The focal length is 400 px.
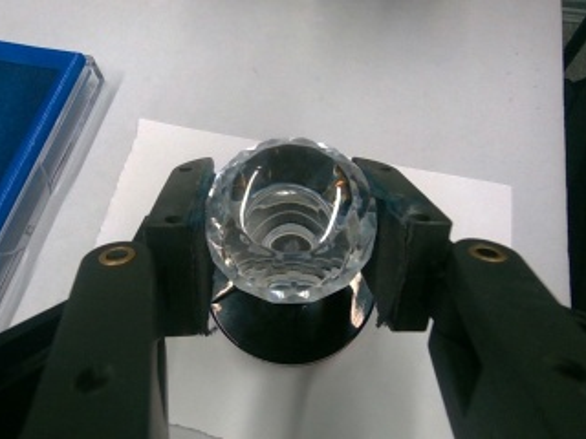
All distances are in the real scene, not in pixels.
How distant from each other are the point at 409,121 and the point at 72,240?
0.137 m

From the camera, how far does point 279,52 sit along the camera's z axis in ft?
0.569

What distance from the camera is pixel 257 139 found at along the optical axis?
0.156 m

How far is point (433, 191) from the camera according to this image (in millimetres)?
150

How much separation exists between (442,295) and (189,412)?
0.085 metres

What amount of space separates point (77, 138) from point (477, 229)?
0.513ft

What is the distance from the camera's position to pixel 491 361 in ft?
0.205

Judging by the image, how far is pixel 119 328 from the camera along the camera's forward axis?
0.059 m

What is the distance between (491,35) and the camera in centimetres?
17.8

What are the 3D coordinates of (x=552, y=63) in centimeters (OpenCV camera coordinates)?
(10.8, -6.5, 17.4)

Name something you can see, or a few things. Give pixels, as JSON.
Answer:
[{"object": "clear faceted crystal ball", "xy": [290, 235]}, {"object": "white paper sheet", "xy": [458, 211]}]

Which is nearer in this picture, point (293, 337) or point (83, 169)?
point (293, 337)

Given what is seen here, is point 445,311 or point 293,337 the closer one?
point 445,311

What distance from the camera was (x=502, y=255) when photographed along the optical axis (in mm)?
80

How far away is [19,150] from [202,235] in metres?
0.096

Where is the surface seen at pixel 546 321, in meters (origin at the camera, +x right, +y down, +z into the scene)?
(0.039, 0.016, 0.064)

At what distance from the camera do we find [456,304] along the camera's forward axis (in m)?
0.076

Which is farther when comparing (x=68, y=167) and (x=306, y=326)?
(x=68, y=167)
